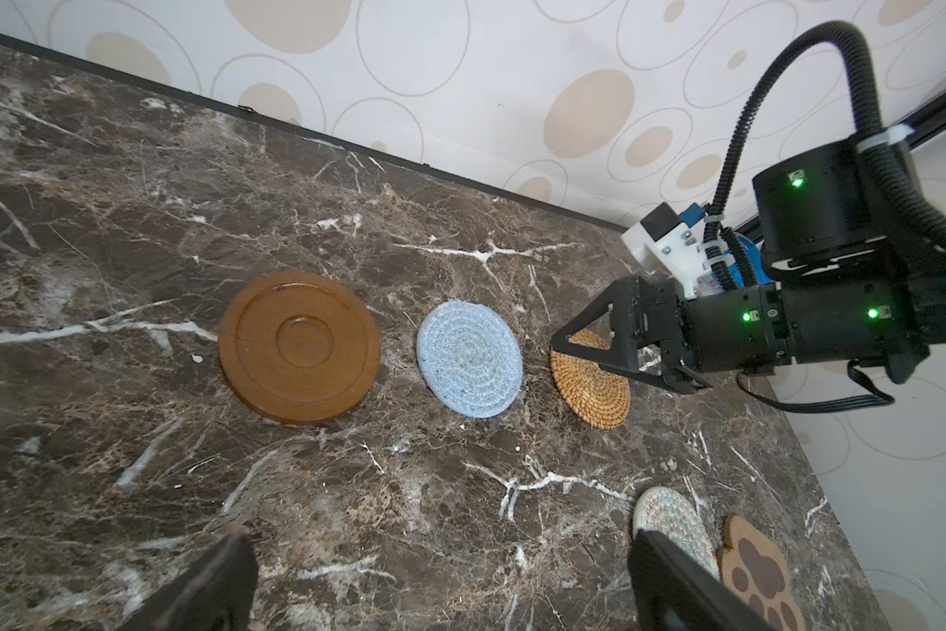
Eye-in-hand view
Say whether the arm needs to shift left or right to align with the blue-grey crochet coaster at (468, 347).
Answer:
right
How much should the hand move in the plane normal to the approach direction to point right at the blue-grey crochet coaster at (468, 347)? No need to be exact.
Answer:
1 inch right, 3 inches down
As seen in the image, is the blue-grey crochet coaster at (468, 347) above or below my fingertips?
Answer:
above
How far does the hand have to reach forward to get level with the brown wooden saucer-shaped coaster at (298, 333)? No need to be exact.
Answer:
7 inches
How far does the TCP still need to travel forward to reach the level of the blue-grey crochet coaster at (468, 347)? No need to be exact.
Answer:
9 inches
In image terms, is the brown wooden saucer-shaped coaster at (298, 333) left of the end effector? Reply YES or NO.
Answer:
YES
